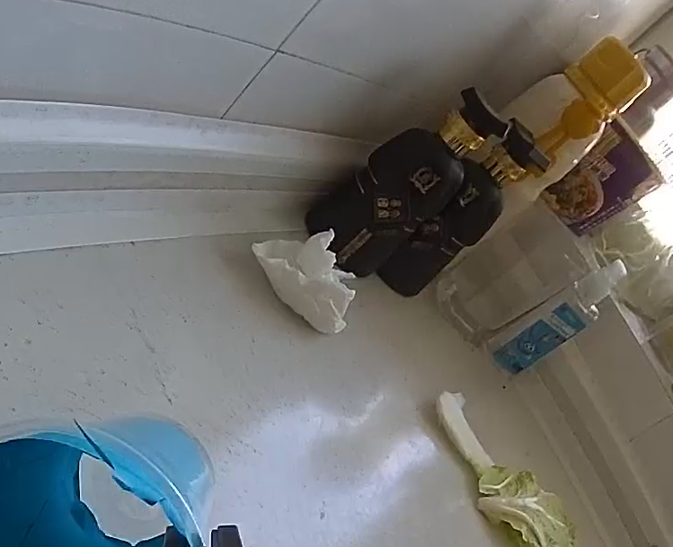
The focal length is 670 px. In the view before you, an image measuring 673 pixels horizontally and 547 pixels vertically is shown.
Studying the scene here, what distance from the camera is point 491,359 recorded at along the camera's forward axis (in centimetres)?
52.6

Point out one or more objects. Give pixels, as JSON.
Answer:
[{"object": "blue cup", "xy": [63, 522]}]

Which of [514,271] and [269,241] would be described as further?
[514,271]

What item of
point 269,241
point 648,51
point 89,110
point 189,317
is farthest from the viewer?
point 648,51

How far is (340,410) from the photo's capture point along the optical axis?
0.343 metres

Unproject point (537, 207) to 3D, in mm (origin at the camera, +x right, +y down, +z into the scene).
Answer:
(170, -58, 540)

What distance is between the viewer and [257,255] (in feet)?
1.153

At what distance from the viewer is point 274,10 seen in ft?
0.891

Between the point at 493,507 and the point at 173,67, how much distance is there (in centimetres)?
30.6

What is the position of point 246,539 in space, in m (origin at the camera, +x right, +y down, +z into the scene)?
(-0.033, 0.104, 0.243)

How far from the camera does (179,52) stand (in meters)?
0.257

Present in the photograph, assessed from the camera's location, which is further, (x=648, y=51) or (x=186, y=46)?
(x=648, y=51)

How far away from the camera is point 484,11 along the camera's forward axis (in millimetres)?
381

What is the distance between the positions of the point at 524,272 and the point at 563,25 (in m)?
0.199

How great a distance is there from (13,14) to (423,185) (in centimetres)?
27.1

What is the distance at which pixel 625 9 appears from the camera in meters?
0.507

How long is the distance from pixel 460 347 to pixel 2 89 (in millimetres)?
383

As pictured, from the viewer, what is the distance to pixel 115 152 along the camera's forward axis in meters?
0.269
